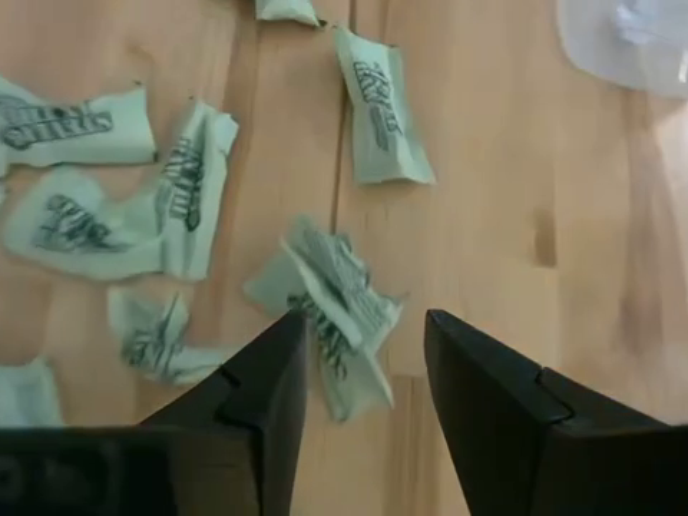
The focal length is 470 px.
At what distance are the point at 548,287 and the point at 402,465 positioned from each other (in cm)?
8.4

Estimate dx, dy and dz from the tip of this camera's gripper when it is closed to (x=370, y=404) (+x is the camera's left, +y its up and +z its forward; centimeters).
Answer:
(-0.1, -3.0, 4.5)

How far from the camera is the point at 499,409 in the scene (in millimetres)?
71

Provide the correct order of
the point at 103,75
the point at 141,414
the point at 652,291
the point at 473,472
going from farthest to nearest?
the point at 652,291 > the point at 103,75 > the point at 141,414 > the point at 473,472

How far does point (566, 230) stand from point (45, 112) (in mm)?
190

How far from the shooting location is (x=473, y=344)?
0.282 ft

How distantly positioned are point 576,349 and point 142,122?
173 millimetres

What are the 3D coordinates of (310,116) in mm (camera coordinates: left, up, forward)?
(13, 52, 173)

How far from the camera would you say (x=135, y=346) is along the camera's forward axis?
0.450 feet

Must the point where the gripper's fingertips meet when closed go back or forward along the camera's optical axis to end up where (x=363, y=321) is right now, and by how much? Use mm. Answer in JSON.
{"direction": "forward", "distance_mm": 42}

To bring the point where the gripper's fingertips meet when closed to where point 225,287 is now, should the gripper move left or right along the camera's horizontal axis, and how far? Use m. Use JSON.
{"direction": "left", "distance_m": 0.047}

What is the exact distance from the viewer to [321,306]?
14.9 centimetres

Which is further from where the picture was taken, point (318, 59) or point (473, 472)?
point (318, 59)

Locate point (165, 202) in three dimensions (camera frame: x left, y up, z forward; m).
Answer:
(0.059, 0.018, 0.152)

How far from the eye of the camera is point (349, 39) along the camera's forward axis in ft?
0.568

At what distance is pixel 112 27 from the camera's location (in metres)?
0.168

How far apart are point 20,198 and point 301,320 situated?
0.114m

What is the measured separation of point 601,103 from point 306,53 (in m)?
0.125

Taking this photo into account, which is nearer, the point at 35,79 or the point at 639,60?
the point at 35,79

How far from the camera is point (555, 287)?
0.580 feet

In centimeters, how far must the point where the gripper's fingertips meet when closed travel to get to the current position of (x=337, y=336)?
4.3

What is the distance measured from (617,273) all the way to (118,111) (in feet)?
0.629

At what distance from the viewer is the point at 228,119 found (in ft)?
0.536

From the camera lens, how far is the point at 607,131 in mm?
196

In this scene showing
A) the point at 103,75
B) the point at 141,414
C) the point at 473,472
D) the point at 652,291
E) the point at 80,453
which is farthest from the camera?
the point at 652,291

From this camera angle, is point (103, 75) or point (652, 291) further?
point (652, 291)

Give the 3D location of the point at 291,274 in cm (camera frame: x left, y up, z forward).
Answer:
(1.8, -0.5, 15.7)
